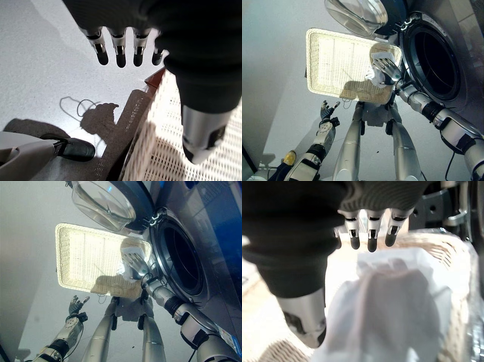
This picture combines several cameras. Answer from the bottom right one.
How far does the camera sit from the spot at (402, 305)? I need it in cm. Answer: 17.1cm
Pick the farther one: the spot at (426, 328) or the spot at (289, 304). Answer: The spot at (426, 328)
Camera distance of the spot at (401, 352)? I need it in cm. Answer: 14.1cm
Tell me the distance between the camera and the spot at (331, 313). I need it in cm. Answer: 19.4cm
